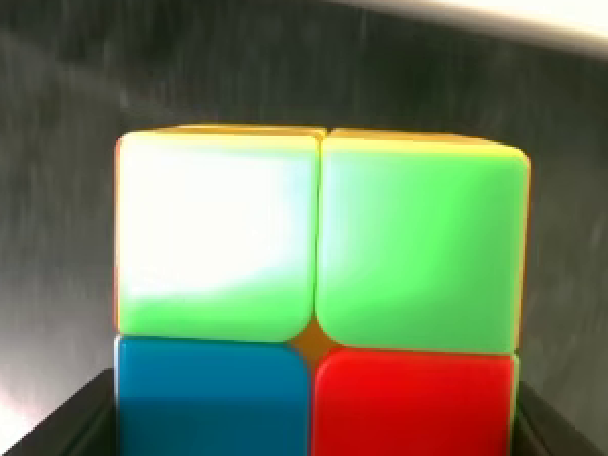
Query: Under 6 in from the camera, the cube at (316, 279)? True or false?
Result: true
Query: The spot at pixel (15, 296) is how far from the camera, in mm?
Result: 241 mm.
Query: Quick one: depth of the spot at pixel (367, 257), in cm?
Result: Somewhere near 8.0 cm.
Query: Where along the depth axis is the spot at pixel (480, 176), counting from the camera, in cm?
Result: It's 7.8 cm away.
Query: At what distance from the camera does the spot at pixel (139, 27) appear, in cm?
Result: 25.0 cm from the camera.
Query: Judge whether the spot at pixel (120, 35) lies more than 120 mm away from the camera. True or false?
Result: true
